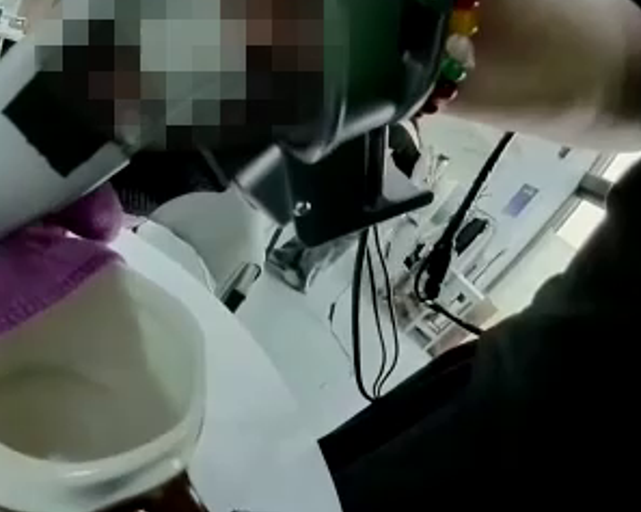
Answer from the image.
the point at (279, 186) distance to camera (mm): 134
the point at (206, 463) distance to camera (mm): 163
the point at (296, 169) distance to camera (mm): 135
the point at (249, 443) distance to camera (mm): 199
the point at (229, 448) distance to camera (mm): 184
